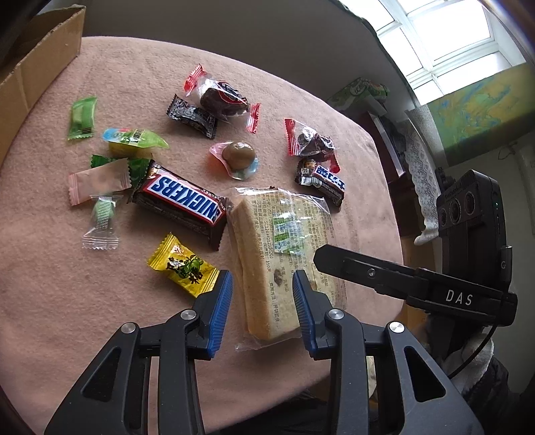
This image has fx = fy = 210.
Prompt: Suppose the image were accidentally flipped top-to-bottom. On which side of centre would the green packet at (x=138, y=166) then be, right or left?
Response: Left.

Prompt: Suppose two grippers wait at opposite side edges of the image. Which one, left or right, has the shorter reach to the green packet at (x=138, y=166)?
Response: Left.

